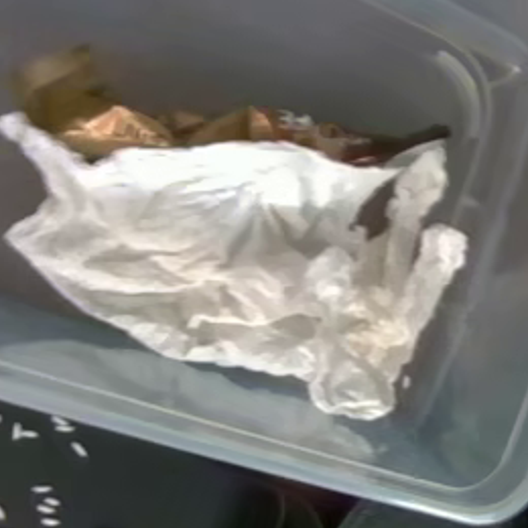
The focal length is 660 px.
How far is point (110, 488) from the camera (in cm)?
26.9
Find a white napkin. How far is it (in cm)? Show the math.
Location: (198, 242)
Endpoints: (22, 254), (448, 283)
Apparent size = sqrt((448 - 22)^2 + (283 - 254)^2) = 427 px
True size ≈ 15.9 cm
Depth = focal length * true size / apparent size = 660 * 15.9 / 427 = 24.6 cm
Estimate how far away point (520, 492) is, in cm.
19.5
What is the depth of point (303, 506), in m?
0.288
